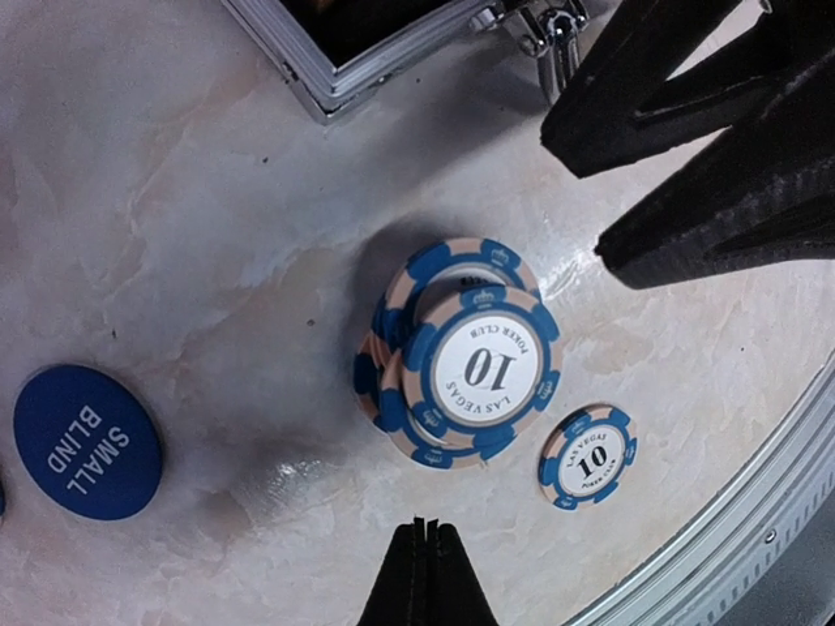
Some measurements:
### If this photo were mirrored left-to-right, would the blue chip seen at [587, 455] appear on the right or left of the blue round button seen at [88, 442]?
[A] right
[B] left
[B]

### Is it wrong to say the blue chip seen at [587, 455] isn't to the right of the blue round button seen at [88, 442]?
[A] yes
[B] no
[A]

